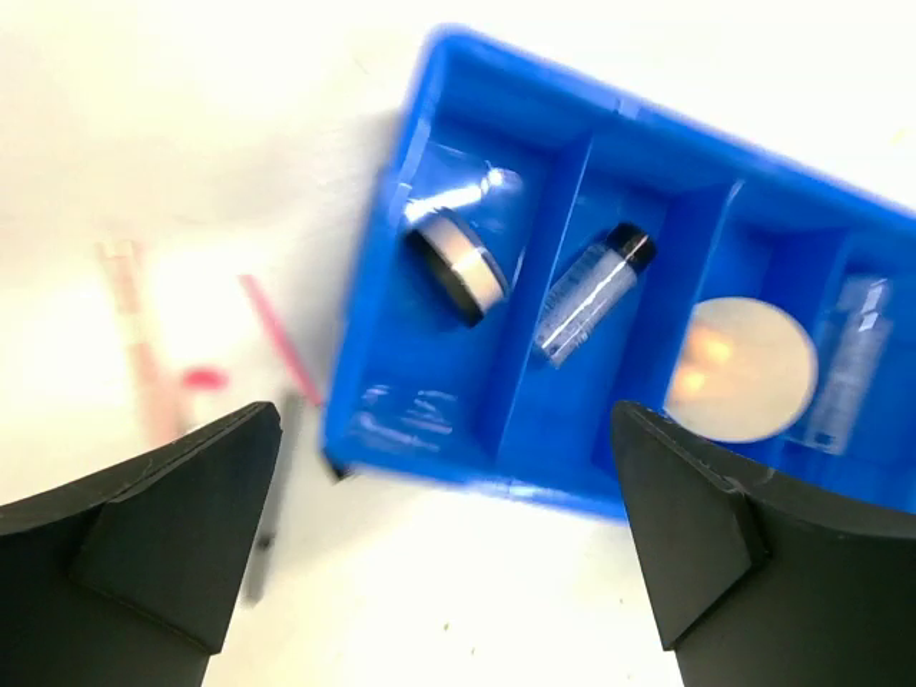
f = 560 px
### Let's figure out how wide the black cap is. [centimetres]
2.7 centimeters

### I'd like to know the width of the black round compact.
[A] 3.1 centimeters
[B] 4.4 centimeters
A

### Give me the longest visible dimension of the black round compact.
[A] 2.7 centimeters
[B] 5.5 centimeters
B

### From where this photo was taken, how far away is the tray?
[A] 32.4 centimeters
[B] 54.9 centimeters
A

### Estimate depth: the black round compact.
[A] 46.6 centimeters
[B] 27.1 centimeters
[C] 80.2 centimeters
B

